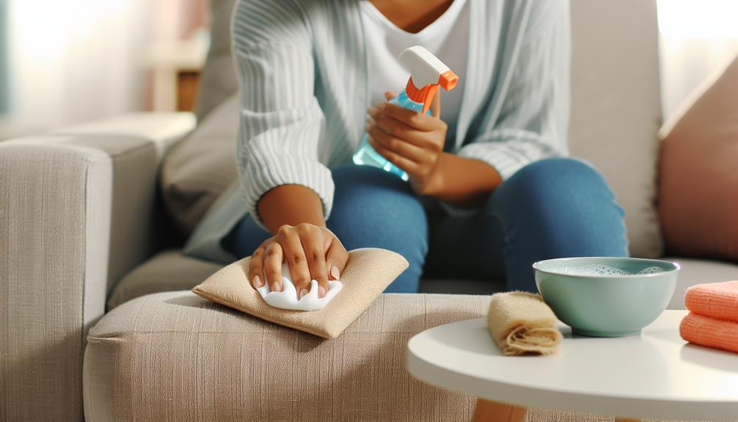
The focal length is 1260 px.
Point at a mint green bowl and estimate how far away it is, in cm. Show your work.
Pixel: (607, 292)
Edge pixels: (538, 290), (673, 293)
Apparent size = sqrt((673 - 538)^2 + (293 - 290)^2) = 135 px
Actual size ≈ 13.8 cm
Depth = focal length * actual size / apparent size = 1260 * 13.8 / 135 = 128.8 cm
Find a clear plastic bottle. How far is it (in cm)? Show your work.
Pixel: (411, 99)
Edge pixels: (373, 165), (436, 57)
Apparent size = sqrt((436 - 373)^2 + (165 - 57)^2) = 125 px
Actual size ≈ 15.5 cm
Depth = focal length * actual size / apparent size = 1260 * 15.5 / 125 = 156.2 cm
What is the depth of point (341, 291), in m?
1.518
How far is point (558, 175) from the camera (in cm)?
169.4
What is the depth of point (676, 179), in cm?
223.7
